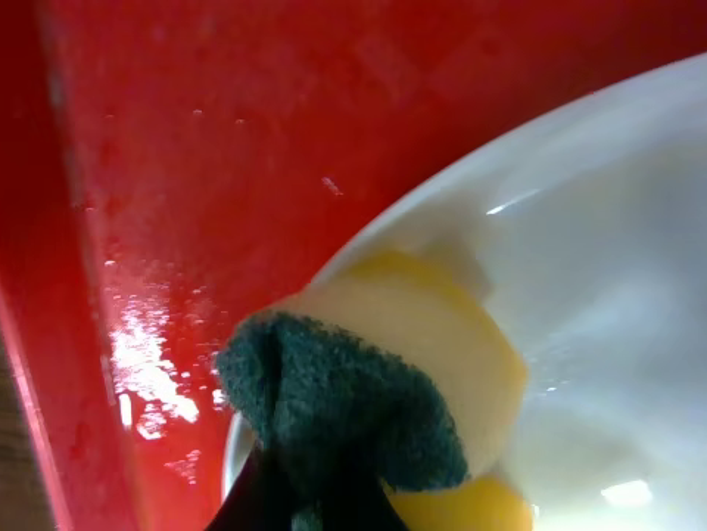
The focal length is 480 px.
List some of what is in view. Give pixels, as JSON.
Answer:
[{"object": "sponge", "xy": [432, 342]}]

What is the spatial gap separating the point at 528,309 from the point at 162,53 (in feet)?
0.279

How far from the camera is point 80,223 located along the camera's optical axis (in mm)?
107

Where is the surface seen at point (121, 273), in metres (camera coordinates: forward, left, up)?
(0.111, 0.056, -0.002)

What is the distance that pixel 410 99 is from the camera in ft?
0.282

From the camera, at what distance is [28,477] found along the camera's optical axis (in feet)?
0.493

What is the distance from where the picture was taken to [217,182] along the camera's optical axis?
0.098 metres

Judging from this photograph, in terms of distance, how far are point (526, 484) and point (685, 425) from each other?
0.032 m

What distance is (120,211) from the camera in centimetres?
10.4

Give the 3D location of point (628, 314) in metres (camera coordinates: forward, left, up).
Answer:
(0.088, -0.048, -0.009)

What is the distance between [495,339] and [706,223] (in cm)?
3.7

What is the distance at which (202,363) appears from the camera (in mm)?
116

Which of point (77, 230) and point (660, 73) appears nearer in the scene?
point (660, 73)

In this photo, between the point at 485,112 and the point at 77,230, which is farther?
the point at 77,230

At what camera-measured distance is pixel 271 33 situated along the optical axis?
86 millimetres

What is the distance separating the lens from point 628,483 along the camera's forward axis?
0.099 meters

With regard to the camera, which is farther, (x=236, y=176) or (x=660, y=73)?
(x=236, y=176)

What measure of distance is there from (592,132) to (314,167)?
4.8cm
